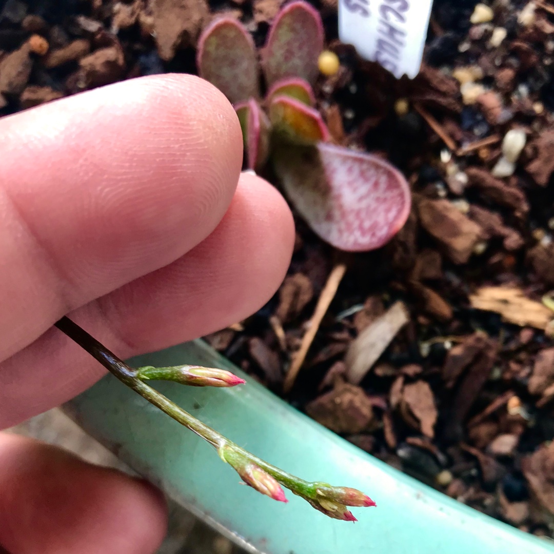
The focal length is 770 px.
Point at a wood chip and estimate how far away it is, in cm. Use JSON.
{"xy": [315, 322], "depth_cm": 12.7}
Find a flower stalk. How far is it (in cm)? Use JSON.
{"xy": [221, 443], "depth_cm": 8.0}
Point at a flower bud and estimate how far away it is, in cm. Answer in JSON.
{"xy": [191, 375], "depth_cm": 8.2}
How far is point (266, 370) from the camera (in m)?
0.124
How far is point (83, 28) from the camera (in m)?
0.132
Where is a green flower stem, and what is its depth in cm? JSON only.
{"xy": [173, 408], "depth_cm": 8.2}
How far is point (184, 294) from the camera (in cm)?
10.6
